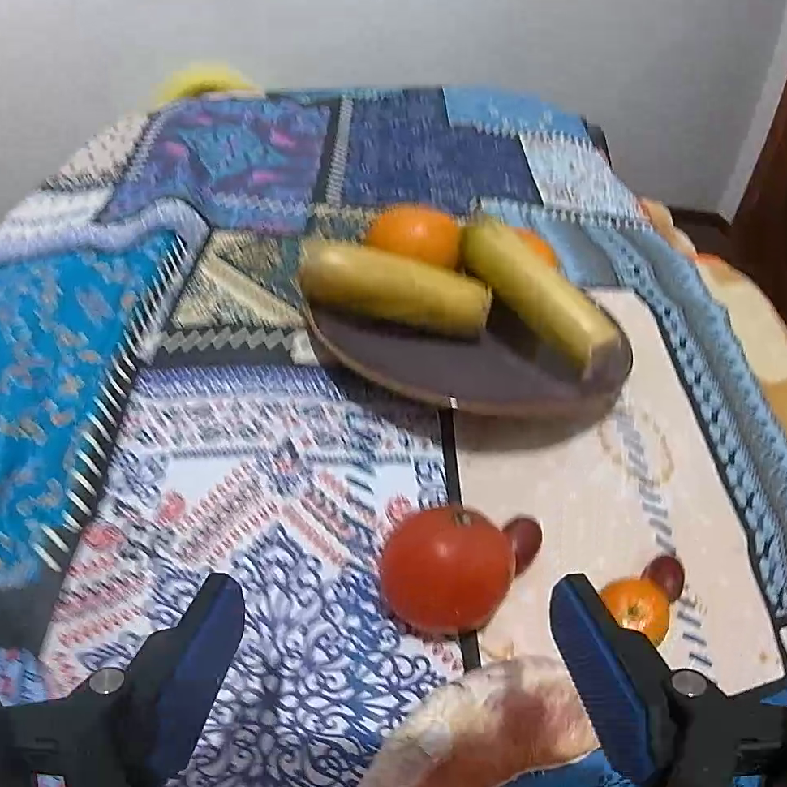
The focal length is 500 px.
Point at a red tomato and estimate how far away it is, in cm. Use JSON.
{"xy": [446, 577], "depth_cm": 16.4}
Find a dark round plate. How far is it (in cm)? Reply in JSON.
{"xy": [479, 378], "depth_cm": 26.2}
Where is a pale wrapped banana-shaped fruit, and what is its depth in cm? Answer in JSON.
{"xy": [462, 747], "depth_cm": 14.1}
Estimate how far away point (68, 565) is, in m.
0.165
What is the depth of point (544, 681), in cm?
15.7
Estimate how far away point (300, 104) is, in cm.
48.7
